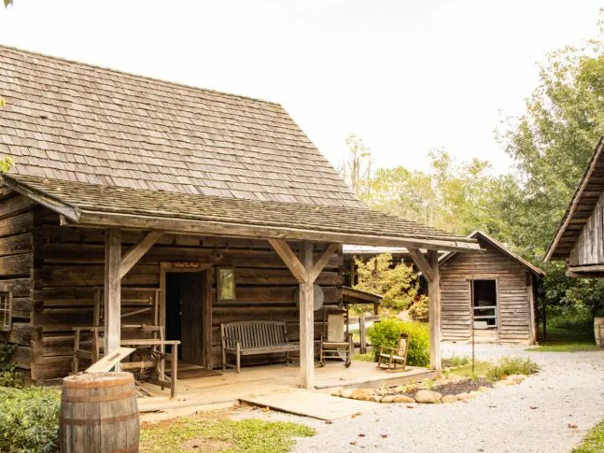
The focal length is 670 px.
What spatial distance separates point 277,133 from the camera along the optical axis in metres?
16.9

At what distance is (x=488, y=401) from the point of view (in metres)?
10.8

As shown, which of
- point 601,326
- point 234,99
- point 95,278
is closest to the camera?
point 95,278

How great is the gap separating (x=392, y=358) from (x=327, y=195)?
386 centimetres

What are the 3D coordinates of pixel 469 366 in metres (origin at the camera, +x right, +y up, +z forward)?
(3.81, -3.20, 15.36)

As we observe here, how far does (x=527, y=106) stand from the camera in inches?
1140

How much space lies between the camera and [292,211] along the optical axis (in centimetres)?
1255

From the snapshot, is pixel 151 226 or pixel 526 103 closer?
pixel 151 226

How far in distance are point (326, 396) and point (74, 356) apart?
4.10 meters

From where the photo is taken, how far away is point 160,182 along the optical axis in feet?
40.3

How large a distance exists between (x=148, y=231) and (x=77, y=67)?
6.53 meters

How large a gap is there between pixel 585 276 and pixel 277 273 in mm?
10571

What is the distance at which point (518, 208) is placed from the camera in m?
27.2

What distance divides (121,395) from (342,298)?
9.82 meters

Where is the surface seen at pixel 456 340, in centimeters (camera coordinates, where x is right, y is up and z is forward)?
(564, -418, 2464)

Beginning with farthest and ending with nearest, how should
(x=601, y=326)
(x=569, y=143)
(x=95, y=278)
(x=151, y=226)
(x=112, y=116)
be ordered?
(x=569, y=143), (x=601, y=326), (x=112, y=116), (x=95, y=278), (x=151, y=226)

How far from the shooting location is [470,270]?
2432 centimetres

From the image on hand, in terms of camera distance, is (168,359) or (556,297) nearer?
(168,359)

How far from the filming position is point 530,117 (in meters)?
29.0

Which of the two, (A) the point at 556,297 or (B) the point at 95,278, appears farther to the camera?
(A) the point at 556,297

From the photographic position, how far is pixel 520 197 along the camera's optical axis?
89.8 feet

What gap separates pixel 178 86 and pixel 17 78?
4.35m

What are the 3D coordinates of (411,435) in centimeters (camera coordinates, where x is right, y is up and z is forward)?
(133, -255, 818)
